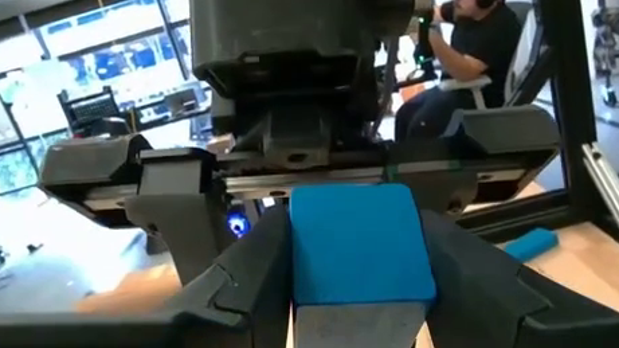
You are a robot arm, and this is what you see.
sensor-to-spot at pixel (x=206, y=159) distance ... 158 millimeters
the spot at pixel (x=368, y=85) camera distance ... 149 millimeters
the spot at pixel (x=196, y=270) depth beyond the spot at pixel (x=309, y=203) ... 56 millimeters
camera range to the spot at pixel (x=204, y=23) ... 123 millimeters
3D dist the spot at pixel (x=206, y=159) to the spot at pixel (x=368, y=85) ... 64 millimeters
